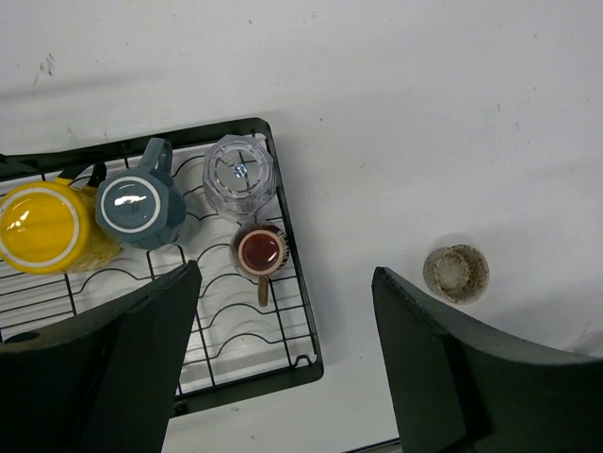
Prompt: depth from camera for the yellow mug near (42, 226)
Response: 31.7 centimetres.

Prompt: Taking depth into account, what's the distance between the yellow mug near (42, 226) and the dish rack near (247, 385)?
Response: 25.4 centimetres.

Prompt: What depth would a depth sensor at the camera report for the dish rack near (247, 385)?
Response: 40.2 centimetres.

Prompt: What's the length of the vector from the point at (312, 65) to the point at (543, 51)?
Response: 33.2 centimetres.

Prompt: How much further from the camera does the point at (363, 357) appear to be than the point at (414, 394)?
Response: 36.6 centimetres.

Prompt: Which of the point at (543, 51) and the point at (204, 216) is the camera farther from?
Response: The point at (543, 51).

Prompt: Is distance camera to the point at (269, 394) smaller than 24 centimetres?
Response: No.

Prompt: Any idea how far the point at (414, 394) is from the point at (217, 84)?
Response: 44.0 centimetres.

